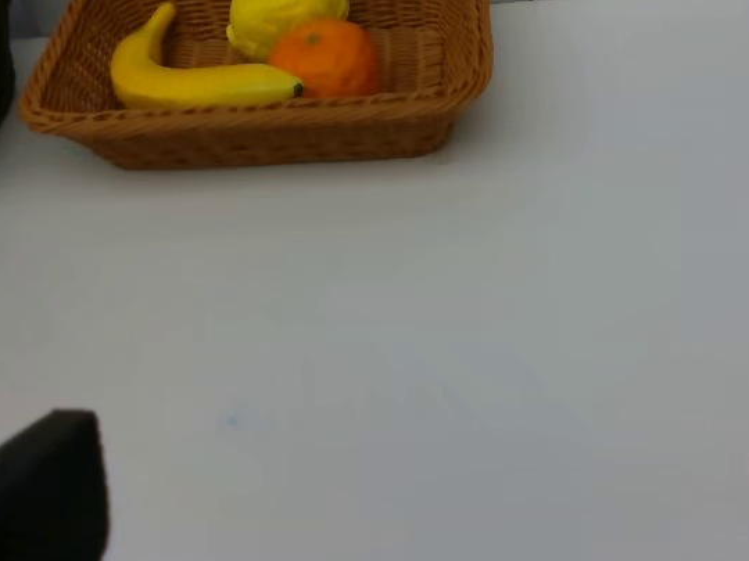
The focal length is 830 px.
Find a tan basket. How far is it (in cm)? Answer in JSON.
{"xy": [318, 136], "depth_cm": 53.1}
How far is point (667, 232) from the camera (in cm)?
49.5
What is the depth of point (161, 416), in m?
0.446
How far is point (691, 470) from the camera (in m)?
0.394
